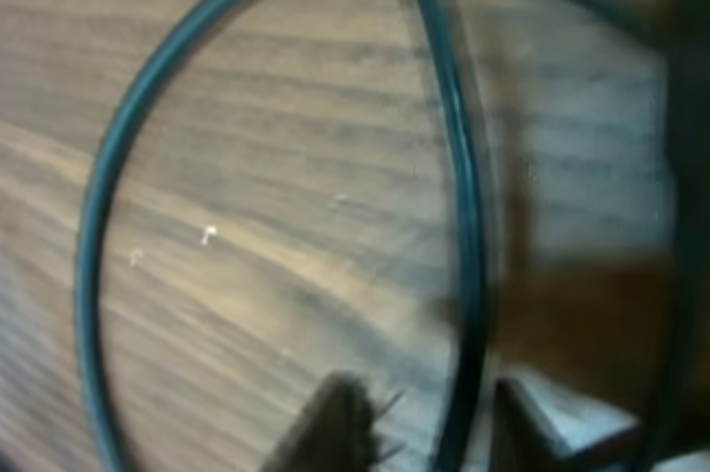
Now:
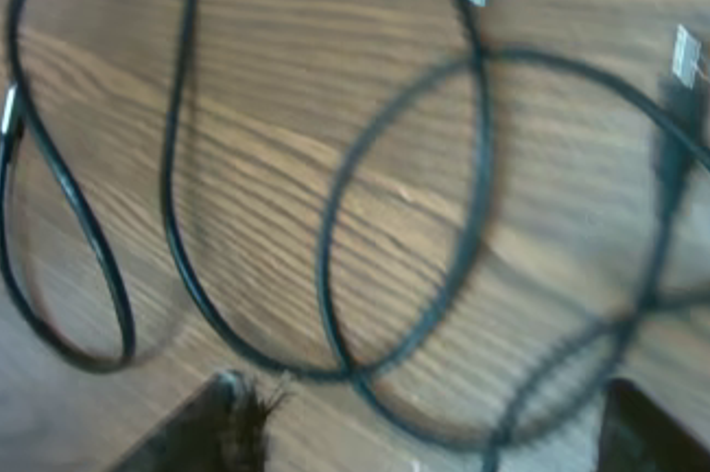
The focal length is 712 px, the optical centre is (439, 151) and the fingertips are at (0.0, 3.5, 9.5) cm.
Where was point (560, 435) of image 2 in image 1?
out of view
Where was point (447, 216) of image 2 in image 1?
[281, 260]
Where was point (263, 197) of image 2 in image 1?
out of view
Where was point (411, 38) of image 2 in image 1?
out of view
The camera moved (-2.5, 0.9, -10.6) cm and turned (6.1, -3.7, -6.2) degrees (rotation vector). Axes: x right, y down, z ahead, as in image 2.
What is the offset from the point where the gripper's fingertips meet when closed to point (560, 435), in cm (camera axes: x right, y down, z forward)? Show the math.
Match in image 1: out of view, so can't triangulate
Depth by eye ≈ 20.9 cm
Right of the camera = (x - centre x) · depth / focal length = (560 - 439) · 20.9 / 712 = 3.6 cm
Down from the camera = (y - centre y) · depth / focal length = (435 - 151) · 20.9 / 712 = 8.3 cm
Offset = (right, down, depth) - fingertips = (3.6, 8.3, 20.9) - (0.0, 3.5, 9.5) = (3.6, 4.8, 11.4) cm
Between the fingers? no
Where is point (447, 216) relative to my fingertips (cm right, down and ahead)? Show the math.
Match in image 1: (281, 260)
Lens distortion: small
Without the rotation = (281, 260) rotated by (-6.1, 3.7, 6.2) degrees = (311, 322)
Shift in x = 311 - 447 = -136 px
Pixels from centre = 311 - 439 = -128 px
Depth = (focal length · move right - pixels from centre · move ahead) / shift = (712 · (-2.5) - (-128) · (-10.6)) / (-136) = (-1780 - 1356.8) / (-136) = -3136.8 / (-136) = 23.1 cm
Right of the camera = (x - centre x) · depth / focal length = (447 - 439) · 23.1 / 712 = 0.3 cm
Down from the camera = (y - centre y) · depth / focal length = (216 - 151) · 23.1 / 712 = 2.1 cm
Offset = (right, down, depth) - fingertips = (0.3, 2.1, 23.1) - (0.0, 3.5, 9.5) = (0.3, -1.4, 13.6) cm
Between the fingers? no
